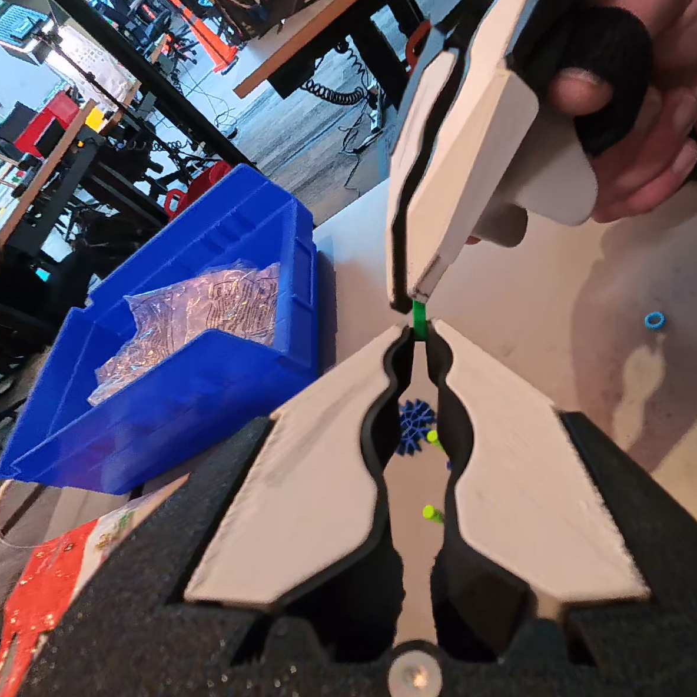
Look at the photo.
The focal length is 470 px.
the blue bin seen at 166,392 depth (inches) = 14.8
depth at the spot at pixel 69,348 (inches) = 22.1
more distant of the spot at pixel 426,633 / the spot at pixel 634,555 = spot at pixel 426,633
